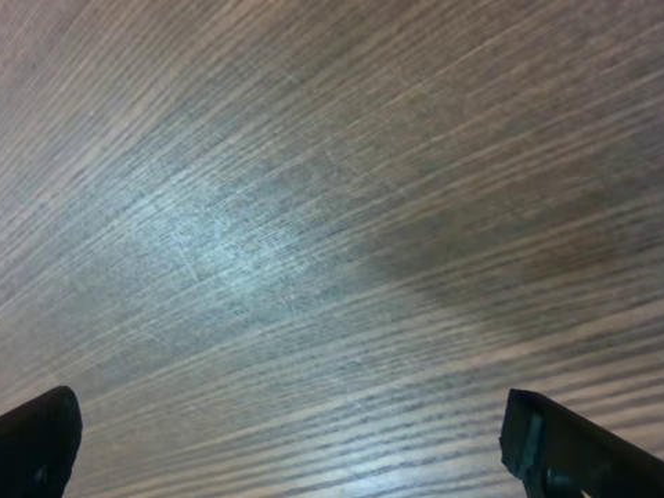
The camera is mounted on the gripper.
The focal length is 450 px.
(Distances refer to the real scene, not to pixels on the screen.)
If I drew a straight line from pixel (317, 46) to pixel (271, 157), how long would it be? Roughly 3.6 centimeters.
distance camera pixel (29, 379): Roughly 22.6 centimeters.
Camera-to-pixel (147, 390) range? Roughly 19.3 centimeters.
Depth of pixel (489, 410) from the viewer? Roughly 13.7 centimeters.
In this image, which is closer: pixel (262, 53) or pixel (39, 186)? Pixel (262, 53).
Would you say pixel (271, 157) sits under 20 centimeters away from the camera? Yes.
